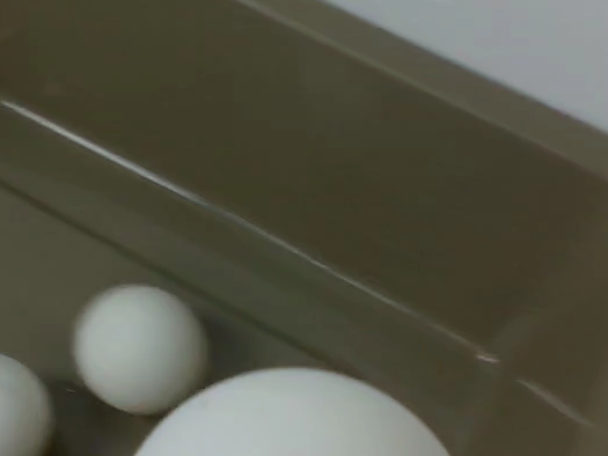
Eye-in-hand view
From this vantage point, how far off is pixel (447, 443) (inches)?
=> About 13.7 in.
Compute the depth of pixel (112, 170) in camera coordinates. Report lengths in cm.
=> About 39.2 cm.
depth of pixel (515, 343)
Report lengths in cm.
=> About 35.5 cm.
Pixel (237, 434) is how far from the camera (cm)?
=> About 10.7 cm.
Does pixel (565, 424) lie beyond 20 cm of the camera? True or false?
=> True.
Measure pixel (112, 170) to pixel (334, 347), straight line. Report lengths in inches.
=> About 4.2 in.
